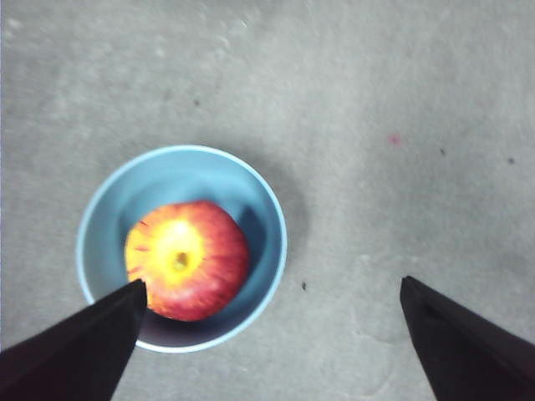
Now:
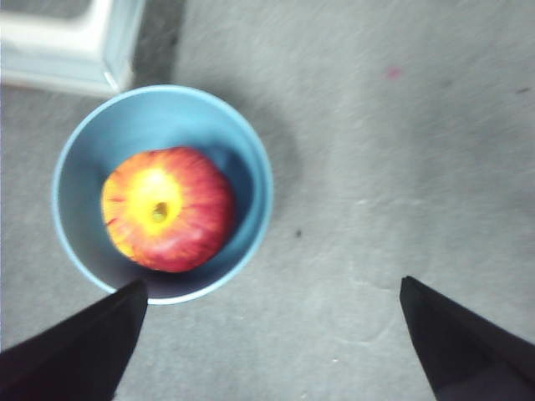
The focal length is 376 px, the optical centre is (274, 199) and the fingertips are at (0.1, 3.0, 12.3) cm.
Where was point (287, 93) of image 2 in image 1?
[297, 154]
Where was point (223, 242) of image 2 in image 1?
[236, 293]
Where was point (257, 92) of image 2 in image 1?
[270, 152]
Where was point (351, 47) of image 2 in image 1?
[356, 115]
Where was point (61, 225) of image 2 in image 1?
[83, 272]
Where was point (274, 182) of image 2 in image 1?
[287, 235]
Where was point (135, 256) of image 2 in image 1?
[153, 303]
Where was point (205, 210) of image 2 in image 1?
[224, 261]
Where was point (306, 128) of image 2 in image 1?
[314, 186]
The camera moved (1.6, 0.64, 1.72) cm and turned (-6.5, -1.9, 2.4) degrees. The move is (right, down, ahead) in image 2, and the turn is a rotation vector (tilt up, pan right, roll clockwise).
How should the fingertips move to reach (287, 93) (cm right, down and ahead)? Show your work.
Same point in image 1: (297, 154)
Lens distortion: small
Without the rotation = (297, 154) rotated by (6.5, 1.9, -2.4) degrees = (307, 109)
Shift in x = 307 - 287 = 20 px
Pixels from centre = 307 - 274 = 33 px
Depth = (focal length * move right - pixels from centre * move ahead) / shift = (376 * 1.6 - 33 * 1.72) / 20 = (601.6 - 56.76) / 20 = 544.84 / 20 = 27.2 cm
Right of the camera = (x - centre x) * depth / focal length = (287 - 274) * 27.2 / 376 = 0.9 cm
Down from the camera = (y - centre y) * depth / focal length = (93 - 199) * 27.2 / 376 = -7.7 cm
Offset = (right, down, depth) - fingertips = (0.9, -7.7, 27.2) - (0.1, 3.0, 12.3) = (0.8, -10.7, 14.9) cm
If I closed now, would that point be between the fingertips? no
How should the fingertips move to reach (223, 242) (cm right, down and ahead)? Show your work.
Same point in image 1: (236, 293)
Lens distortion: small
Without the rotation = (236, 293) rotated by (6.5, 1.9, -2.4) degrees = (252, 250)
Shift in x = 252 - 223 = 29 px
Pixels from centre = 252 - 274 = -22 px
Depth = (focal length * move right - pixels from centre * move ahead) / shift = (376 * 1.6 - (-22) * 1.72) / 29 = (601.6 - (-37.84)) / 29 = 639.44 / 29 = 22.0 cm
Right of the camera = (x - centre x) * depth / focal length = (223 - 274) * 22.0 / 376 = -3.0 cm
Down from the camera = (y - centre y) * depth / focal length = (242 - 199) * 22.0 / 376 = 2.5 cm
Offset = (right, down, depth) - fingertips = (-3.0, 2.5, 22.0) - (0.1, 3.0, 12.3) = (-3.1, -0.5, 9.7) cm
If I closed now, would that point be between the fingertips? no
